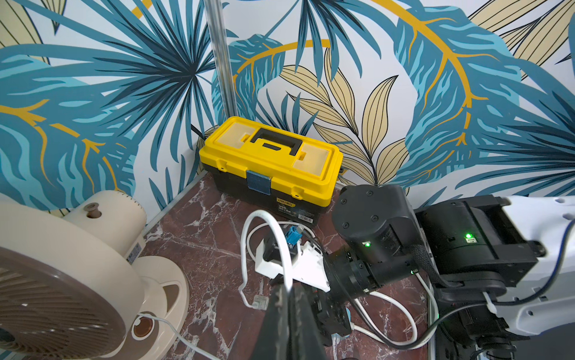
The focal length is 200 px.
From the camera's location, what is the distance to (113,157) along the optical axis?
0.45m

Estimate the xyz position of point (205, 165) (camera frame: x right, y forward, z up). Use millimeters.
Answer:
(-218, 540, 34)

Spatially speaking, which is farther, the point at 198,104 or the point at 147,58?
the point at 198,104

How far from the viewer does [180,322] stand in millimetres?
409

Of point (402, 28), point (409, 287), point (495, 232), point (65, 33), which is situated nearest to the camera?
point (495, 232)

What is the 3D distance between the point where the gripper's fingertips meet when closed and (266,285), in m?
0.42

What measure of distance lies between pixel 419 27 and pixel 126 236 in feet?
2.11

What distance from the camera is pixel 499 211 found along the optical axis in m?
0.20

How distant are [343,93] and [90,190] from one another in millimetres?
626

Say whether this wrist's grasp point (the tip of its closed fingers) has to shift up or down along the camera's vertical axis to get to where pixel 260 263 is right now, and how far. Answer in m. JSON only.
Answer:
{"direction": "down", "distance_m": 0.034}

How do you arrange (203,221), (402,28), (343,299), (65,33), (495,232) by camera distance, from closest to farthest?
(495,232)
(343,299)
(65,33)
(402,28)
(203,221)

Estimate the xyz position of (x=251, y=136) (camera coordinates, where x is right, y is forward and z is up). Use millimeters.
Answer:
(-96, 544, 109)

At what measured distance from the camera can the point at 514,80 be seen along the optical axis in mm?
385

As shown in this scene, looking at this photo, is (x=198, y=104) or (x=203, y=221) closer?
(x=203, y=221)

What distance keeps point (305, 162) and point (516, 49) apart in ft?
1.40

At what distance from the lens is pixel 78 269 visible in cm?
20.4

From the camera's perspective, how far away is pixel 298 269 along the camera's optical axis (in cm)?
22.4

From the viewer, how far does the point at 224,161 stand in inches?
20.14

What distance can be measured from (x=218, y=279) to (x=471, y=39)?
0.70 metres

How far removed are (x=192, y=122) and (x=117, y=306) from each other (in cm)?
50.4

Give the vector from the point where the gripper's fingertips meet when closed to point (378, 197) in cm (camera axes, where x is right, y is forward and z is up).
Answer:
(8.8, 9.8, 3.4)

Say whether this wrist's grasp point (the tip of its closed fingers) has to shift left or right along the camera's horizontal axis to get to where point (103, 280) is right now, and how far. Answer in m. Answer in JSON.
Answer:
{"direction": "left", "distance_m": 0.202}

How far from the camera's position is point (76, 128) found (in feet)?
1.23

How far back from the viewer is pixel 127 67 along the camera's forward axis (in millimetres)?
420

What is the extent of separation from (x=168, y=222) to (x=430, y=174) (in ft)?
2.48

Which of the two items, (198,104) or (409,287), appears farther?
(198,104)

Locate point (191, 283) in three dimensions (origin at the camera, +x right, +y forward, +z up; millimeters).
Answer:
(-224, 470, -227)
